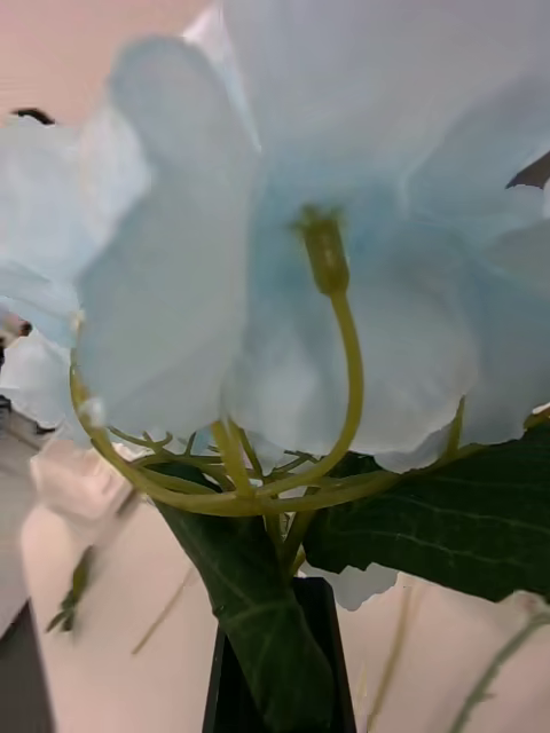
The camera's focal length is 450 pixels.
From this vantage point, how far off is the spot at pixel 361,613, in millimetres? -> Somewhere near 384 mm.
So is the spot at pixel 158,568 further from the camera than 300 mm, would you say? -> Yes.
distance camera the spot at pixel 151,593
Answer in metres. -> Approximately 0.59 m.
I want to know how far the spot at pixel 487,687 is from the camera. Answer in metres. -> 0.29 m or so.
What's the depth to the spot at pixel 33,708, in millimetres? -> Estimated at 1858 mm.
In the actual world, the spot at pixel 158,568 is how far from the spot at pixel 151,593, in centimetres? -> approx 3 cm
